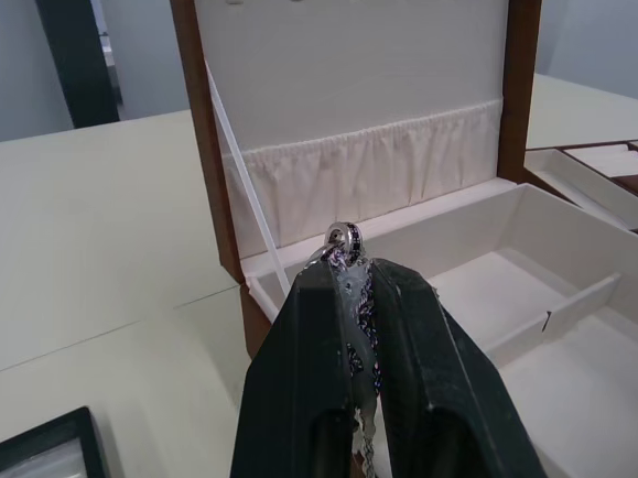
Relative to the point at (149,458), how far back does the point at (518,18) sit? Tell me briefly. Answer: The point at (518,18) is farther by 2.9 in.
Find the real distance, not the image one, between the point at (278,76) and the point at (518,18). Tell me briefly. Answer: Straight line: 6.9 in.
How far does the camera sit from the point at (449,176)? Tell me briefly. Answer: 12.1 in or so.
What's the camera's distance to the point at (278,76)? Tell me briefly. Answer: Depth: 9.0 in.
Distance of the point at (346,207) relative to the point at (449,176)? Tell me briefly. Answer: I'd say 3.4 in.
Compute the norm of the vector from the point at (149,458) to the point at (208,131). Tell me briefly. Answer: Around 6.3 in, point to point.
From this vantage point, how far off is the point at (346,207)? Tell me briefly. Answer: Roughly 10.7 in.
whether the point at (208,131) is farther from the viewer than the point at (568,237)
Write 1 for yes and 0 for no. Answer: 0
